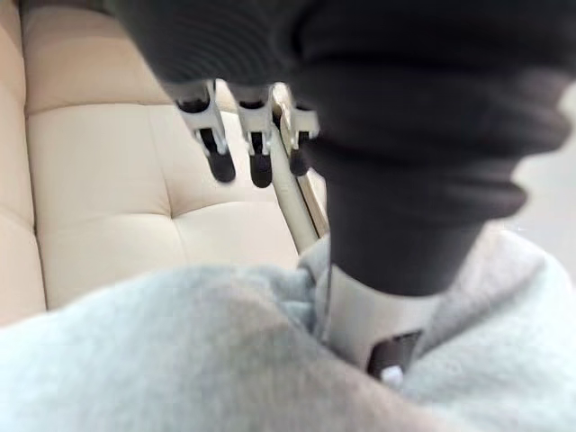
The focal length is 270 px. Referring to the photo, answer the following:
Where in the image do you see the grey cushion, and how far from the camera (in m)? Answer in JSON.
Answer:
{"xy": [179, 352], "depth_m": 0.084}

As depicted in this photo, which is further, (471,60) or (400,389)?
(400,389)

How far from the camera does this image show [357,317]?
0.247ft

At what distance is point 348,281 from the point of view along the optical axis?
7.1 centimetres

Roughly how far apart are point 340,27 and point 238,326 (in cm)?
8.2

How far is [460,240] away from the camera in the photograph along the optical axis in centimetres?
5.9

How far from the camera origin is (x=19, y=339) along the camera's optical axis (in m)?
0.095

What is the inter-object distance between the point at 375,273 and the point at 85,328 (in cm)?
9.9

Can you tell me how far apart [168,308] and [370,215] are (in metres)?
0.075

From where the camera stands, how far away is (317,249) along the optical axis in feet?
0.430

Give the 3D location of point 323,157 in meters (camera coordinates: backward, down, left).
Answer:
(-0.059, -0.015, -0.006)

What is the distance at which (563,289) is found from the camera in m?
0.092

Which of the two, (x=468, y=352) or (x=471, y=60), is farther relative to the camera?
(x=468, y=352)

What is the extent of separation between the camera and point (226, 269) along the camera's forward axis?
0.103 metres

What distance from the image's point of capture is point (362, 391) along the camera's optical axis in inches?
2.88

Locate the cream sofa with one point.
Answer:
(98,179)

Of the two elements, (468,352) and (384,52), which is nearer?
(384,52)

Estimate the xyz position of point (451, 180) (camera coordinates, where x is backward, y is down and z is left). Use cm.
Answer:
(-5.1, -0.8, -2.9)

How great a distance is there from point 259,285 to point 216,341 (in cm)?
2.4
